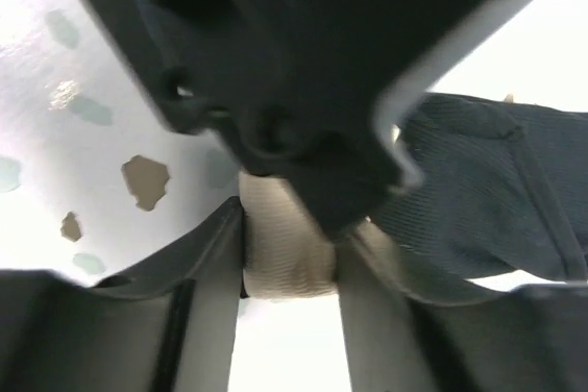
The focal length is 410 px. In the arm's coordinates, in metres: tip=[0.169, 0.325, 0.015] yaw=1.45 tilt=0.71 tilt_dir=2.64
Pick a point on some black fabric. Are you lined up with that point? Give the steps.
Black fabric: pixel (516, 195)
Spot straight below the gripper: (279, 197)
Gap right in the picture ~ 0.098 m
Gap up in the picture ~ -0.003 m
Picture right, in the arm's axes = (cos(yaw), sin(yaw)) = (cos(1.45), sin(1.45)) = (0.121, 0.993)
Picture up, in the arm's axes = (-sin(yaw), cos(yaw)) = (-0.993, 0.121)
Move = gap right * picture right + gap up * picture up = 0.098 * (0.121, 0.993) + (-0.003) * (-0.993, 0.121) = (0.015, 0.097) m
Target = tip + move = (0.169, 0.325) + (0.015, 0.097) = (0.184, 0.422) m
Length of the move = sqrt(0.015**2 + 0.097**2) = 0.098 m
Lined up (within 0.02 m)? 0.098 >= 0.02, so no
